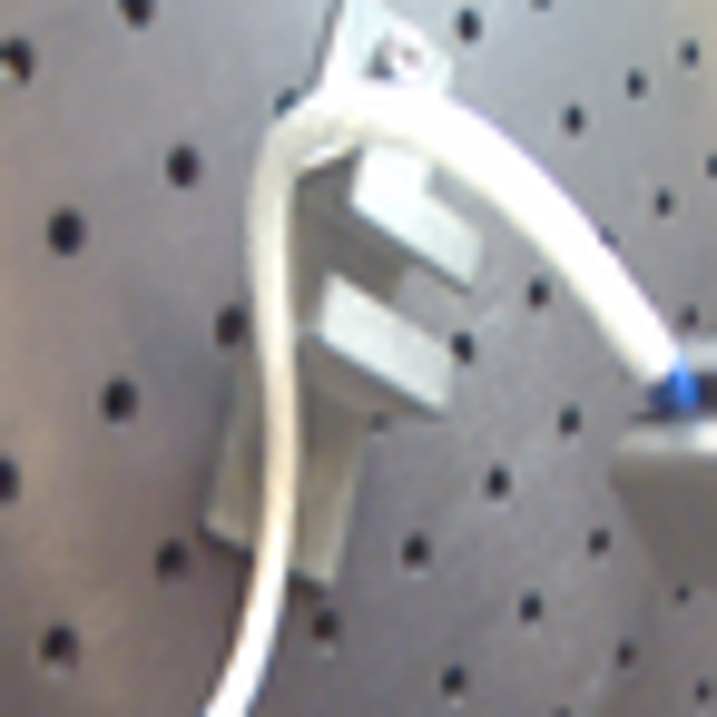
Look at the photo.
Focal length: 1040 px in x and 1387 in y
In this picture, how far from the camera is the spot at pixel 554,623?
0.238 metres, roughly.

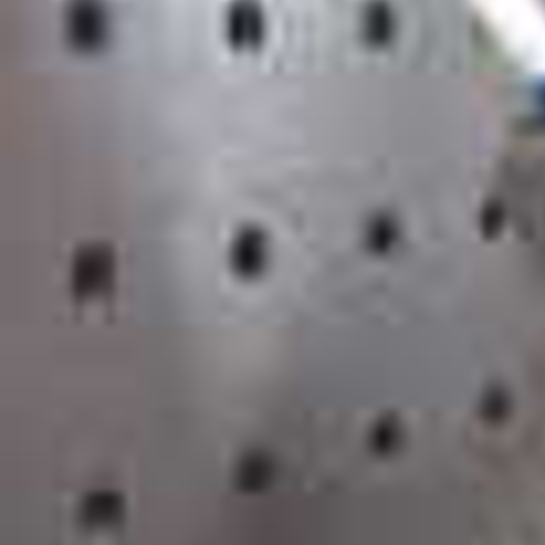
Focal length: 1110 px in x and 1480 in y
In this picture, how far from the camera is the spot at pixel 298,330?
0.164 metres, roughly.

